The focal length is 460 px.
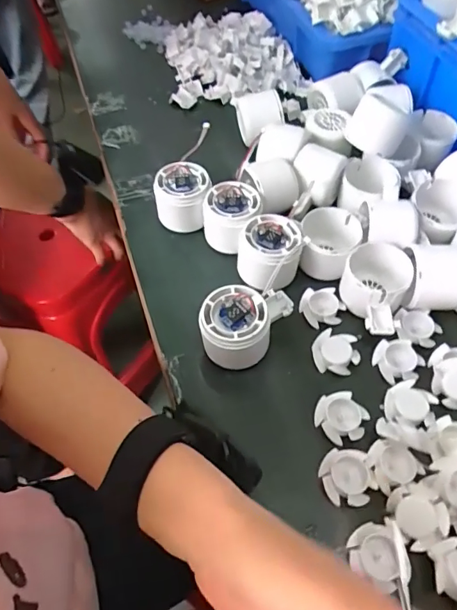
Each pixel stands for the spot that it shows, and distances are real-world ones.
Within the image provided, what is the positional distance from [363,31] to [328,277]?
0.342 meters

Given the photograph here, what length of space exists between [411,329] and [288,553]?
277 mm

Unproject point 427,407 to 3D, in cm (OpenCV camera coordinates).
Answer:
(16.2, 8.3, 37.6)

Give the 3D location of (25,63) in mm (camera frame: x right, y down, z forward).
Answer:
(-518, -619, 1186)

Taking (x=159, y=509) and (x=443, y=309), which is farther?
(x=443, y=309)

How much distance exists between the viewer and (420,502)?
32.6 cm

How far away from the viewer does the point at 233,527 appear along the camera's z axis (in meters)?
0.214

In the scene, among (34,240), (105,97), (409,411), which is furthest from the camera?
(34,240)

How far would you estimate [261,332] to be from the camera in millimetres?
371

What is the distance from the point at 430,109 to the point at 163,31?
0.415 metres

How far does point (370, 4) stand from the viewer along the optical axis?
1.883ft

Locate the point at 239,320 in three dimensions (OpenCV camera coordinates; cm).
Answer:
(0.9, 1.2, 38.1)

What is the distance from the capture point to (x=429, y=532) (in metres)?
0.318

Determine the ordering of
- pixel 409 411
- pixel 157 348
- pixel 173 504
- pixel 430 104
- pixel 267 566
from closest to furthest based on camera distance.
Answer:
1. pixel 267 566
2. pixel 173 504
3. pixel 409 411
4. pixel 157 348
5. pixel 430 104

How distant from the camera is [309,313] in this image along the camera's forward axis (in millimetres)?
433

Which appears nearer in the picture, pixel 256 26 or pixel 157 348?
pixel 157 348

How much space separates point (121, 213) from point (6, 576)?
369 millimetres

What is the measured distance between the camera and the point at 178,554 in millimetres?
236

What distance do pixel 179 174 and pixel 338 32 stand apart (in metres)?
0.294

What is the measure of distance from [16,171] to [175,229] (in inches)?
6.77

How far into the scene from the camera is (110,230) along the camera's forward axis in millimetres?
691

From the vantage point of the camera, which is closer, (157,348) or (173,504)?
(173,504)

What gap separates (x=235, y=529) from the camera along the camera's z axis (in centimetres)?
21.2
